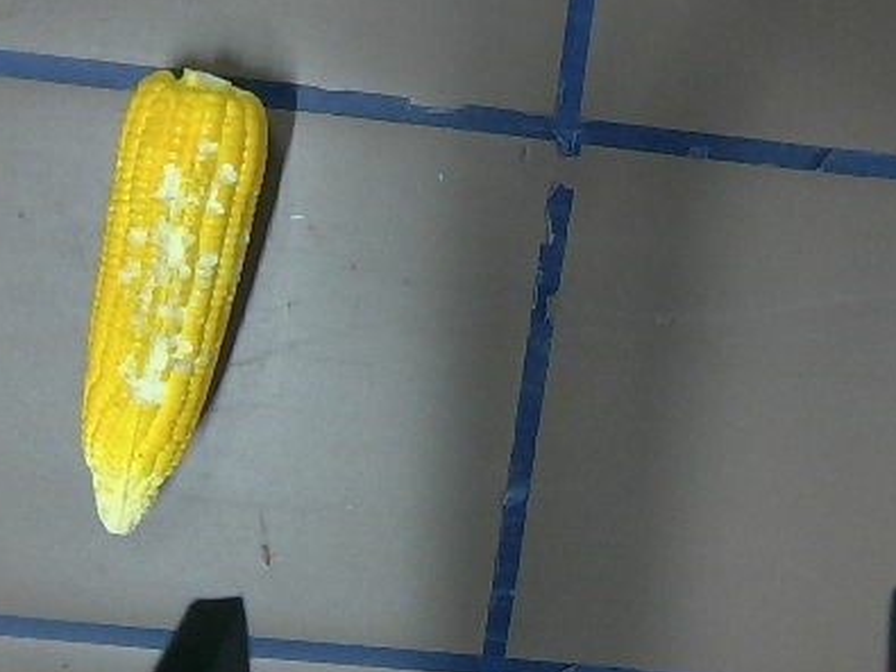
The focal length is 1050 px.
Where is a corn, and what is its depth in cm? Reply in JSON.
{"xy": [191, 139], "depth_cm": 35.7}
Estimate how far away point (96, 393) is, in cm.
38.0
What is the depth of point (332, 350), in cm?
42.4
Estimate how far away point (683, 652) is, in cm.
46.1
